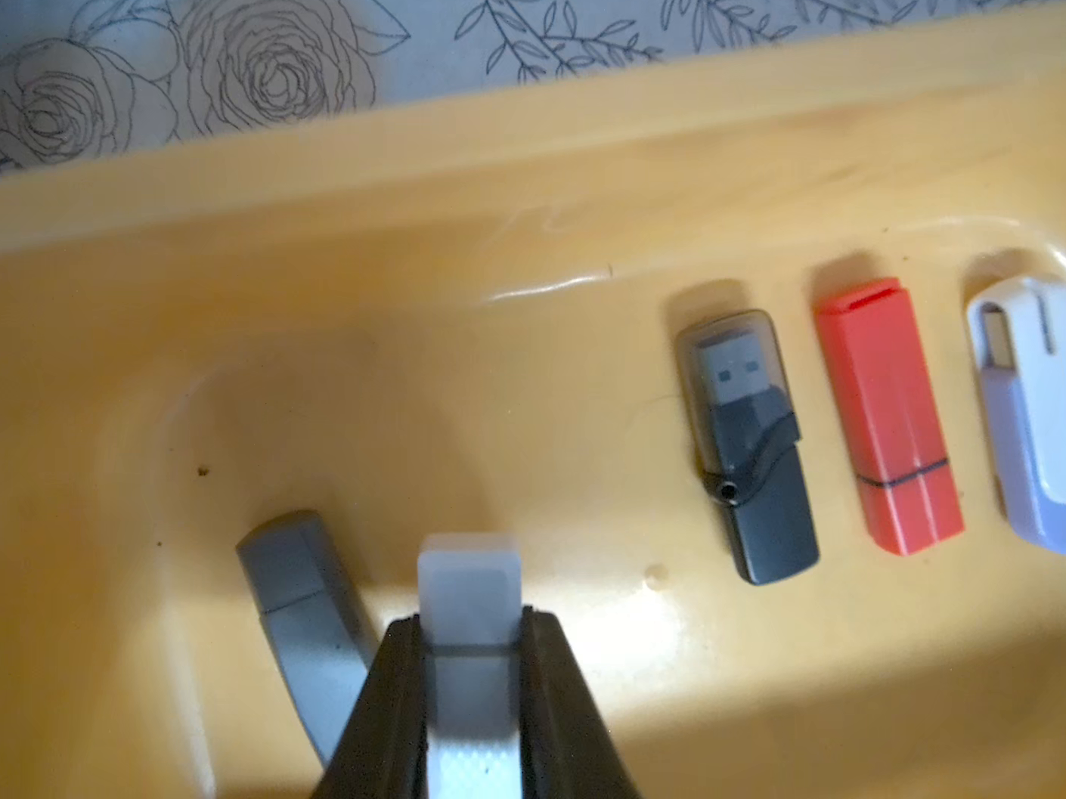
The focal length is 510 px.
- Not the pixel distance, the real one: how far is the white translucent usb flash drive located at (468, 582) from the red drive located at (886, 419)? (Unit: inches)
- about 3.6 in
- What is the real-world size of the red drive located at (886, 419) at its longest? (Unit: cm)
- about 5.6 cm
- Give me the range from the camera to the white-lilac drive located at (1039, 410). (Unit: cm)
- about 10.5 cm
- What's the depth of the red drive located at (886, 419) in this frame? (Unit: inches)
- about 4.1 in
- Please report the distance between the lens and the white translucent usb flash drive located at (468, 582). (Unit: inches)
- about 3.4 in
